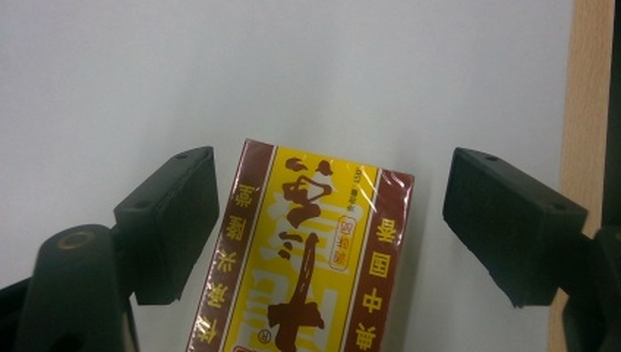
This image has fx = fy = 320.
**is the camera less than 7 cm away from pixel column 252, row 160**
no

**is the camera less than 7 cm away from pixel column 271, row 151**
no

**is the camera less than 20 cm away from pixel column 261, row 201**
yes

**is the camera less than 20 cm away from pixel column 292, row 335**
yes

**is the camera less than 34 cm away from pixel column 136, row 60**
yes

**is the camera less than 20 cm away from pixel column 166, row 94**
yes

